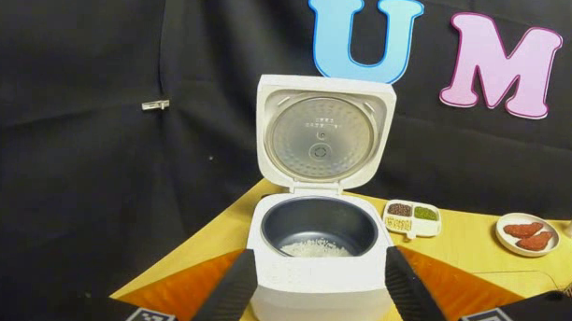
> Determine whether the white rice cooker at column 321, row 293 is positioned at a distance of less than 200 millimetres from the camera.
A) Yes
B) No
B
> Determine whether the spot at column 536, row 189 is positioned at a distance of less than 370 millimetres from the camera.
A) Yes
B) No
B
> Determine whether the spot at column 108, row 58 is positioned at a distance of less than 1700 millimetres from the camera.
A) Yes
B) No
A
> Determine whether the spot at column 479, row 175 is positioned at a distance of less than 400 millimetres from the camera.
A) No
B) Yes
A
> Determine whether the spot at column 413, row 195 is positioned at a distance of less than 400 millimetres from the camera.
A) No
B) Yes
A
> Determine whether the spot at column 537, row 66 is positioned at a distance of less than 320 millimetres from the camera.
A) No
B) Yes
A
